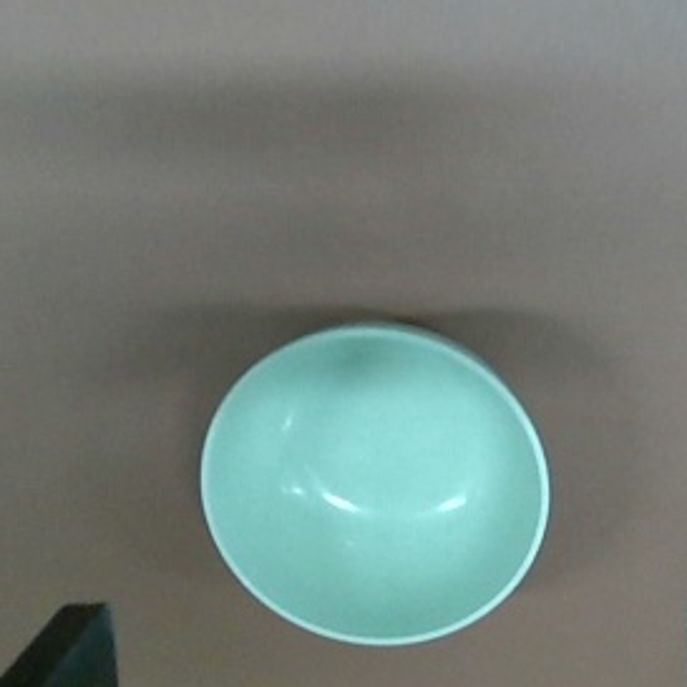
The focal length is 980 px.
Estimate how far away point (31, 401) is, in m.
0.428
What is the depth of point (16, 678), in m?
0.124
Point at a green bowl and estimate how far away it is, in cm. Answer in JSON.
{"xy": [376, 494], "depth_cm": 42.1}
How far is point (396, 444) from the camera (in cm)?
41.6
